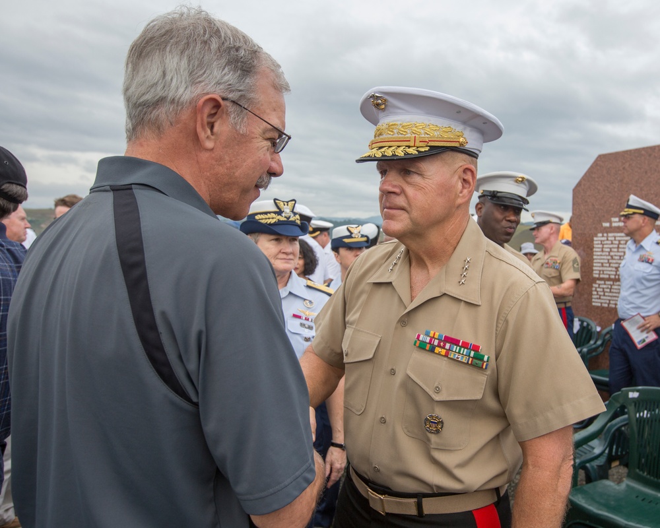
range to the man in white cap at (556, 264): 14.5 ft
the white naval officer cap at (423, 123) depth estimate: 4.4 ft
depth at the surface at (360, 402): 4.5 ft
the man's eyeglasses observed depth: 3.5 ft
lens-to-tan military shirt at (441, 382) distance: 4.1 ft
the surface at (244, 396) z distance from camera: 2.8 ft
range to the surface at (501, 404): 4.0 ft
